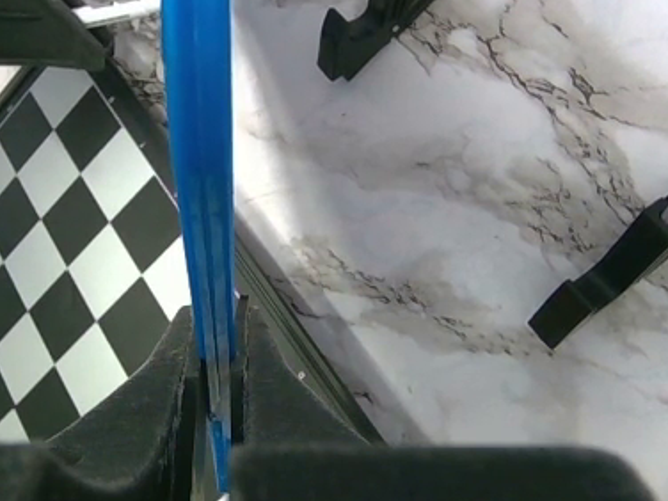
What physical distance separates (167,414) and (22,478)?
0.179ft

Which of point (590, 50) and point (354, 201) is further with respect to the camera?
point (354, 201)

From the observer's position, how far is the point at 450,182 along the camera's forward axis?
29.8cm

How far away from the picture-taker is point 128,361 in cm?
32.8

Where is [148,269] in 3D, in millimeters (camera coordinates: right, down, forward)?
(-90, 9, 330)

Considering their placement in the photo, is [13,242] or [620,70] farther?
[13,242]

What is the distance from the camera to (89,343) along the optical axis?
339mm

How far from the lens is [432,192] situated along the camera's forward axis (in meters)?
0.301

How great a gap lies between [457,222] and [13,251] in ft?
0.791

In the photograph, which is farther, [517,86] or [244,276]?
[244,276]

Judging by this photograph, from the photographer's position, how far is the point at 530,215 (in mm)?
284

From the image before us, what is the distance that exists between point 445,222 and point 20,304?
22.9 cm

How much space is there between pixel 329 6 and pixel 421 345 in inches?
6.48

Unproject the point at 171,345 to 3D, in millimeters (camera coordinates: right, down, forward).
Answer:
(-28, 16, 117)

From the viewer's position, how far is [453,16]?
306mm

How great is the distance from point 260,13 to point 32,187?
0.157 metres

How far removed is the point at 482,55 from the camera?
0.981ft

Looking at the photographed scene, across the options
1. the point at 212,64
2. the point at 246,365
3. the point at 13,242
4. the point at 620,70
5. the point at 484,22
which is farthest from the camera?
the point at 13,242

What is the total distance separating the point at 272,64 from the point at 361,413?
0.171m

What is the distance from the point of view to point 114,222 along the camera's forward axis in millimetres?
342

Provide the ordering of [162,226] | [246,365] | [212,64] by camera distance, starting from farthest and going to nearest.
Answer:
[162,226] > [246,365] > [212,64]

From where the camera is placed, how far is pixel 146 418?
0.279 ft

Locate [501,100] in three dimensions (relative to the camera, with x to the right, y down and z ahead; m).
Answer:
(0.068, -0.062, 0.293)
